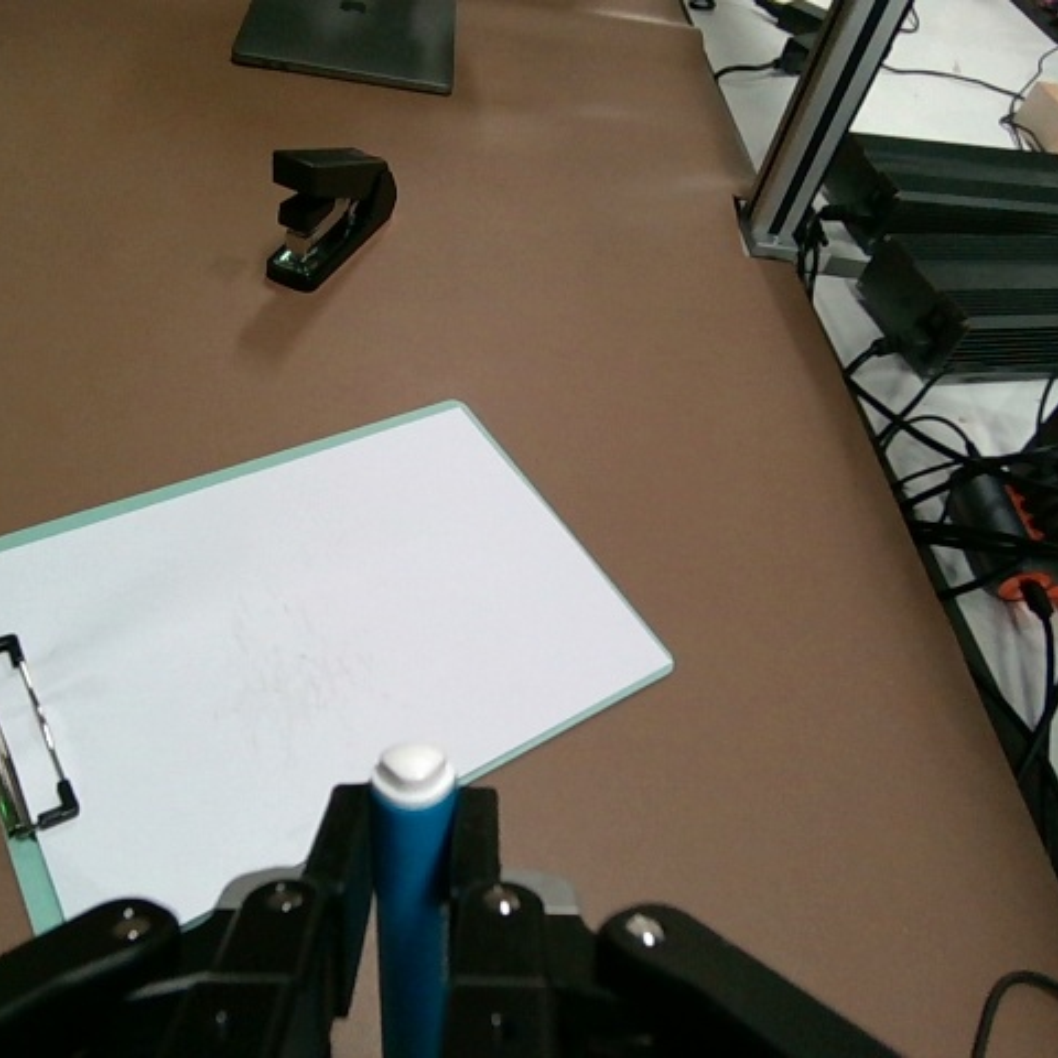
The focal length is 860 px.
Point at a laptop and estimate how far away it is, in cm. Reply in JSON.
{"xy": [373, 42], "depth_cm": 85.7}
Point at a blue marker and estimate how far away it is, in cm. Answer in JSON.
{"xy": [413, 781], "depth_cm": 14.6}
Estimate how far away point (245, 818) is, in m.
0.357
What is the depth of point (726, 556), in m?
0.502
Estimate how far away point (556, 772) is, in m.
0.396
